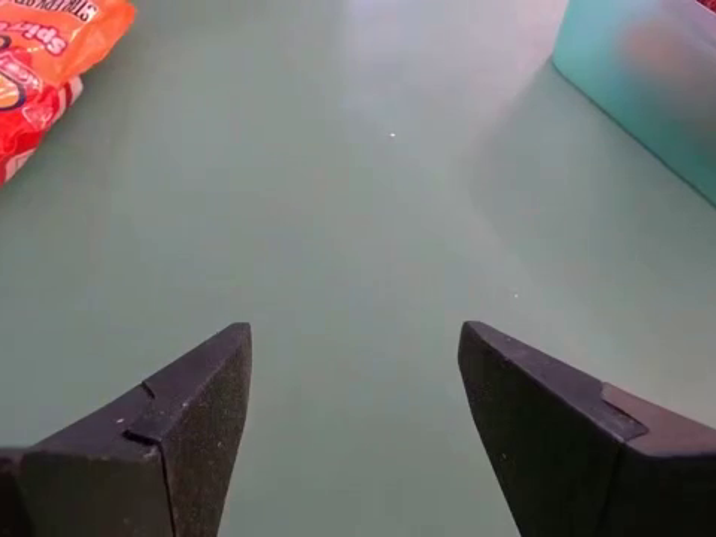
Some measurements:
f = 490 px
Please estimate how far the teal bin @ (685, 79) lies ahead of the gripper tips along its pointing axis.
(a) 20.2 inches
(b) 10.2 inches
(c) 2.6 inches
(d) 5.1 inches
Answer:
d
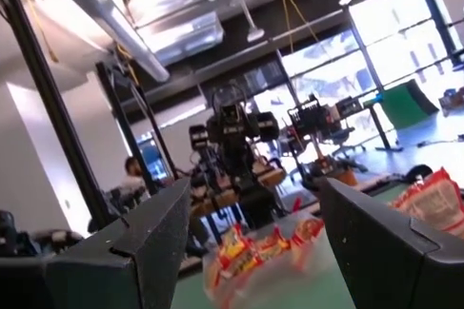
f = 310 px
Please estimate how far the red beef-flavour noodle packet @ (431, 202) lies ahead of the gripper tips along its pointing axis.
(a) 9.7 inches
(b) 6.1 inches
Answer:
a
